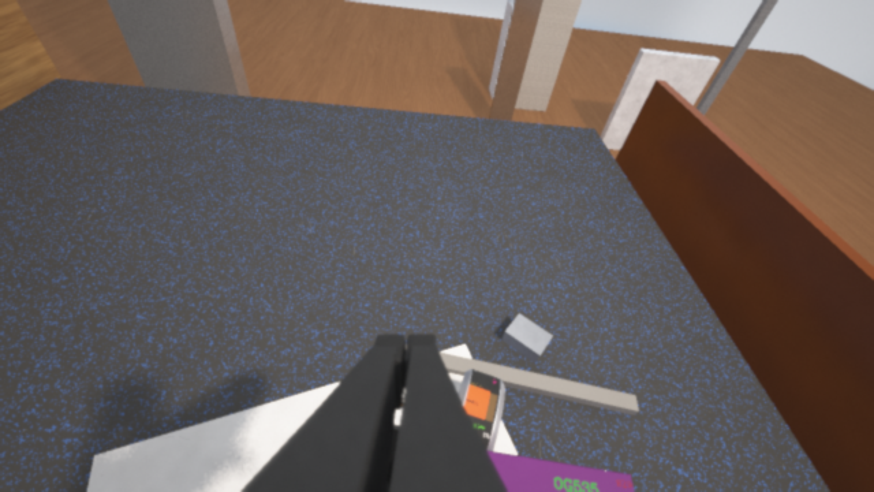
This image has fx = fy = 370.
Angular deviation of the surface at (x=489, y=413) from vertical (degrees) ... 83 deg
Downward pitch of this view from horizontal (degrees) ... 45 deg
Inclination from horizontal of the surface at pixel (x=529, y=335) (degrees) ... 0 deg
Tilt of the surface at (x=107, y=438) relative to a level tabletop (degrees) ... 0 deg
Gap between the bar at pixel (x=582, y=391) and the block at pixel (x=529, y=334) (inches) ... 0.7 inches
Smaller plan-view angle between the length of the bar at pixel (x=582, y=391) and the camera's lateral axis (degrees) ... 10 deg
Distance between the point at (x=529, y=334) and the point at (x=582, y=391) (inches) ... 3.0 inches
